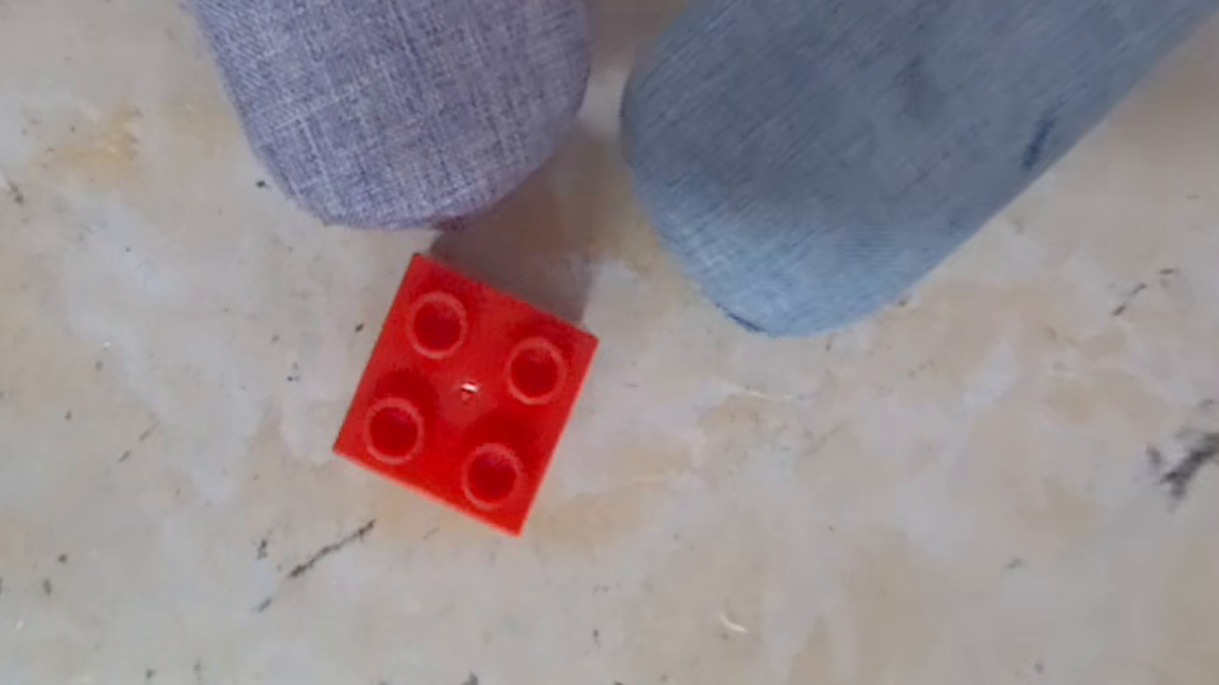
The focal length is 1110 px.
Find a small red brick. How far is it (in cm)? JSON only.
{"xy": [464, 392], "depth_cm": 17.2}
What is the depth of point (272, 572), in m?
0.209
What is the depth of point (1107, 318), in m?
0.216
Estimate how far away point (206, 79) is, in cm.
20.8
